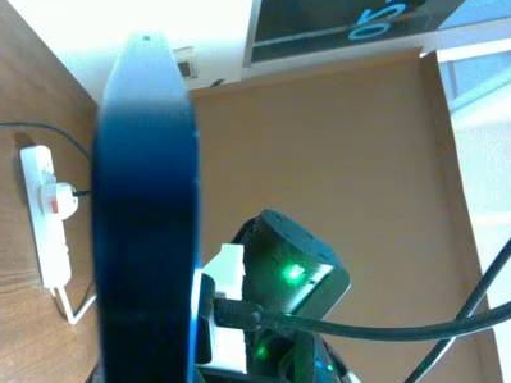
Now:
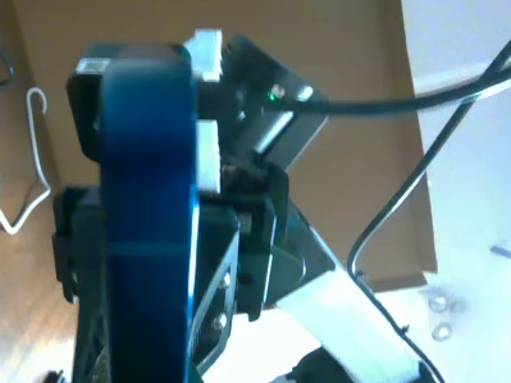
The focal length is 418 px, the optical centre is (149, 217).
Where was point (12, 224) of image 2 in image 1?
[74, 315]
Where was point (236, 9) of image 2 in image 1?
[296, 142]
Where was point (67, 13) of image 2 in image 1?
hidden
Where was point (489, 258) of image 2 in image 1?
out of view
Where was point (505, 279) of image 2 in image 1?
out of view
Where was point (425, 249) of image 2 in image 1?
out of view
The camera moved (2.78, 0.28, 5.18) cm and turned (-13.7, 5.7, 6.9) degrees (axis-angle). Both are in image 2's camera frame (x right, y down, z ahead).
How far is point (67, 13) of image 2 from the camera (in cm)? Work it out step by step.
In image 1: hidden, so can't triangulate
Depth ≈ 91.3 cm
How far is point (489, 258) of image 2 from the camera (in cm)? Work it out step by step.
In image 1: out of view, so can't triangulate
Depth ≈ 206.3 cm
